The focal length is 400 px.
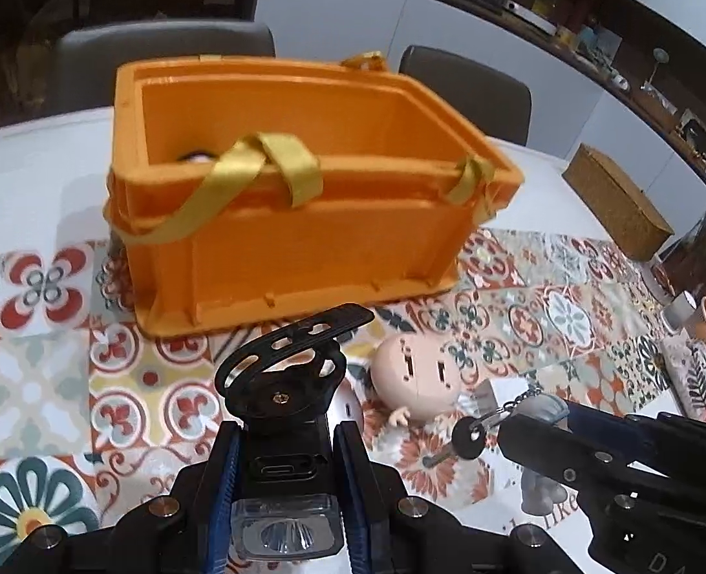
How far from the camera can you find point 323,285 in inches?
12.61

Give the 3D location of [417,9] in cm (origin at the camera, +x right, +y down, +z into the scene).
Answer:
(21.0, -76.8, 89.7)

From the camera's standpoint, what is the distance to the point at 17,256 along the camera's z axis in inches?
10.50

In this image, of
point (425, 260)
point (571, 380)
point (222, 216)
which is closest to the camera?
point (222, 216)

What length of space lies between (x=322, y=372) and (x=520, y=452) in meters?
0.086

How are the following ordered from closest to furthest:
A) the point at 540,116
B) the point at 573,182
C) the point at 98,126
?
the point at 98,126 < the point at 573,182 < the point at 540,116

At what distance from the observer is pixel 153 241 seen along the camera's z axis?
7.64 inches

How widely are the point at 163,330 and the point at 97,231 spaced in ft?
0.481

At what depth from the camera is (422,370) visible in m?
0.278

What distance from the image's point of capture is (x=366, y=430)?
0.892ft

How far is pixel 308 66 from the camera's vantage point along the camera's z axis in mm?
331

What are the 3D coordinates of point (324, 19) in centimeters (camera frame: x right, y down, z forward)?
(-3.9, -67.7, 83.9)

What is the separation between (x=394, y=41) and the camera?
960 mm

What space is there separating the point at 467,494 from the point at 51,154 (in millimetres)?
574

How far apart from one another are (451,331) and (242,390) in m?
0.282

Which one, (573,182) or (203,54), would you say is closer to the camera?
(203,54)

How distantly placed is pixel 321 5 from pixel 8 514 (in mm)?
1076

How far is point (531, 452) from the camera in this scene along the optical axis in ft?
0.430

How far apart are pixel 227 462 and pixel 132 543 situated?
0.039 metres

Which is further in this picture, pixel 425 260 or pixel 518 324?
pixel 518 324

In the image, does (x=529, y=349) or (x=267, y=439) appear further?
(x=529, y=349)

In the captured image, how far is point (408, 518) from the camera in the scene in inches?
2.96

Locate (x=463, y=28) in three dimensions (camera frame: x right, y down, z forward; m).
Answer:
(0.365, -0.783, 0.991)
